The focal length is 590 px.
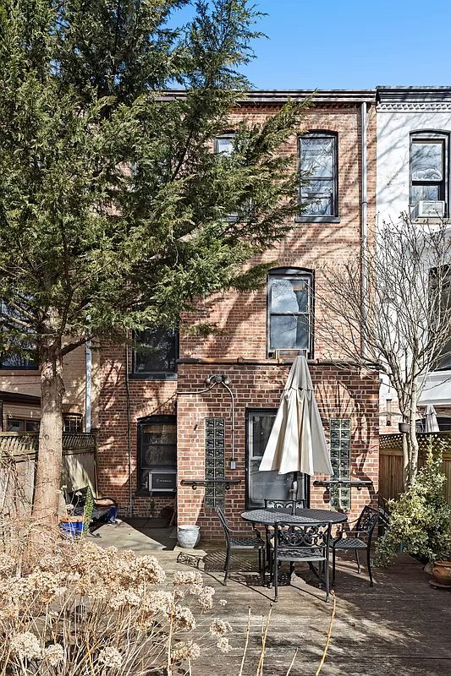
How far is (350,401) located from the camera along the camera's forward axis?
10531mm

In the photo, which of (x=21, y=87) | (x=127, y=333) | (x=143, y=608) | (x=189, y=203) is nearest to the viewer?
(x=143, y=608)

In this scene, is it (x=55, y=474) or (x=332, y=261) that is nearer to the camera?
(x=55, y=474)

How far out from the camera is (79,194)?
688 cm

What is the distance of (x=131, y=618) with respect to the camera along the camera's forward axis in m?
3.77

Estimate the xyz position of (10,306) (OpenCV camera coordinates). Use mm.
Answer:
(-3022, -446, 8352)

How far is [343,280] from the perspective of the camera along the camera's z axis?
11.0m

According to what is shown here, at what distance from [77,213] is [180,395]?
429 centimetres

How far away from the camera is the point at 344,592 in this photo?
7391 millimetres

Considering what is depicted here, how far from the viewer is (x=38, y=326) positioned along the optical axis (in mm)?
8711

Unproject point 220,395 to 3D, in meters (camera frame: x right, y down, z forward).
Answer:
(-0.09, 1.01, 10.48)

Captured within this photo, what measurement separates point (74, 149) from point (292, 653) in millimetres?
5816

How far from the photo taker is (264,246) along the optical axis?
31.5ft

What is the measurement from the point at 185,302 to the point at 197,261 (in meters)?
1.80

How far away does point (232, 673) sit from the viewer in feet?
16.4

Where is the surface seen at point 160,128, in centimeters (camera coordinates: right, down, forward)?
(-90, -290, 823)

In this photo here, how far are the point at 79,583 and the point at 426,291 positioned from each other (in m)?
7.54

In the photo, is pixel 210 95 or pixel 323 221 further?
pixel 323 221

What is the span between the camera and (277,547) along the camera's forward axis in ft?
23.7

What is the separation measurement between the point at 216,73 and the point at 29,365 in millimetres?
8820

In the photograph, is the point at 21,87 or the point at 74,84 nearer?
the point at 21,87

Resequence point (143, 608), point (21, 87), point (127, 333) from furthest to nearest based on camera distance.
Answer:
point (127, 333) → point (21, 87) → point (143, 608)

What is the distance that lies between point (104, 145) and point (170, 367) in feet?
24.3
